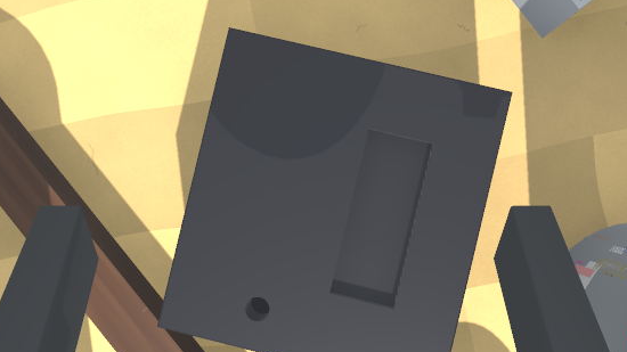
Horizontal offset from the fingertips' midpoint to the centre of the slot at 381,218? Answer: approximately 2.0 centimeters
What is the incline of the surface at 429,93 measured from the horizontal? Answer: approximately 0 degrees
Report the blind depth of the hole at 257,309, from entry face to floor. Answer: approximately 1.2 centimeters
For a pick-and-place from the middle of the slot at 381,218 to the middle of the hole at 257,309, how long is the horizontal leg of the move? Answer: approximately 4.2 centimeters
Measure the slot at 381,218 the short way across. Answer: approximately 1.8 centimeters
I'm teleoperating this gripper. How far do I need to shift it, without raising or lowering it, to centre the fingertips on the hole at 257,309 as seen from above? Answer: approximately 2.7 centimeters
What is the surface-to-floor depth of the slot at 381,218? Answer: approximately 0.3 centimeters
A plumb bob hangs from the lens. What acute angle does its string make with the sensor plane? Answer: approximately 87 degrees
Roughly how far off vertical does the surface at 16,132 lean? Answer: approximately 0 degrees
